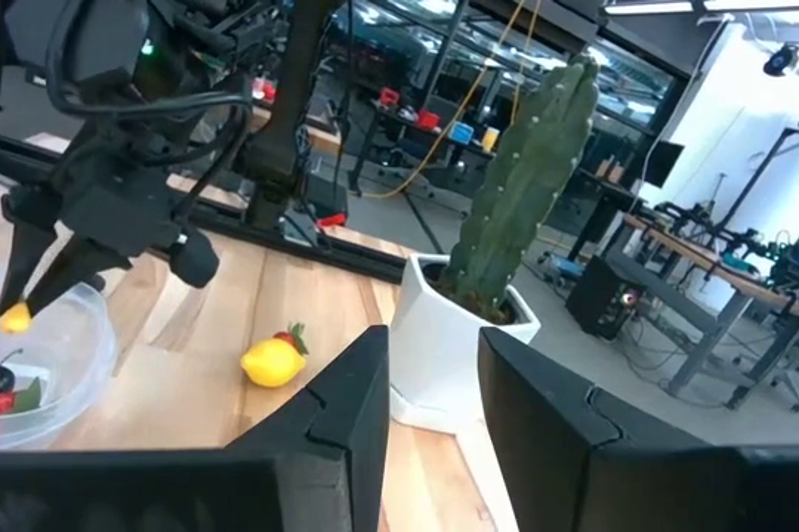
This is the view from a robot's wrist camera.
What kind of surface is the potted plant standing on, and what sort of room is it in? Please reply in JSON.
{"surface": "light wooden tabletop", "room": "robotics lab or workshop"}
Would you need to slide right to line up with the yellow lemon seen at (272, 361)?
Nope
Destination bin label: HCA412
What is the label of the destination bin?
The destination bin label is HCA412.
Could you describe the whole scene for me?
A robot's gripper jaws reach over a light wooden table, where a yellow lemon and a strawberry sit near a tall cactus in a white pot. On the left, a black robot arm holds something yellow above a clear bowl with a few items in it. Behind the table is a lab-like room with more workbenches, equipment and cables.
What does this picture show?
It shows a robot workspace with black grippers around a wooden table that holds a potted cactus, some toy-like or real fruit and a clear bowl.
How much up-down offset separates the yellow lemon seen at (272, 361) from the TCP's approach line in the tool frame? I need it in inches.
6.9 inches down
